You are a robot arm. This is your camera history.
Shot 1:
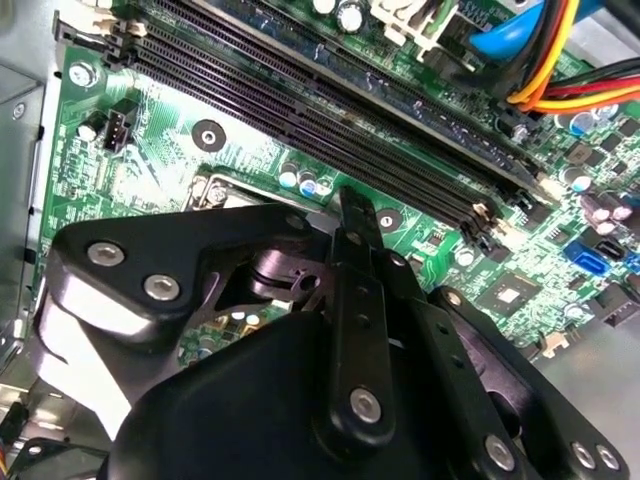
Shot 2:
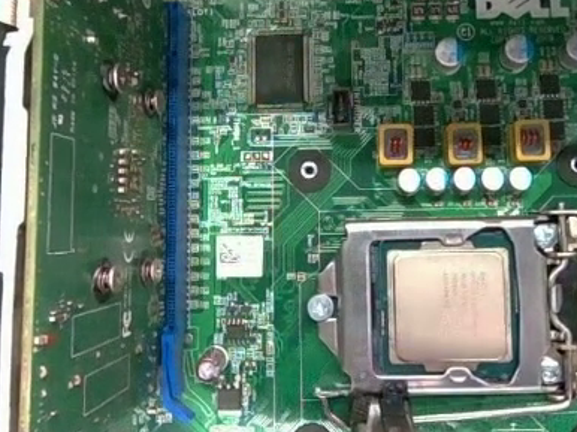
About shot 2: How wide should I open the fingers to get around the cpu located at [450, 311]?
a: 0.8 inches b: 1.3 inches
b
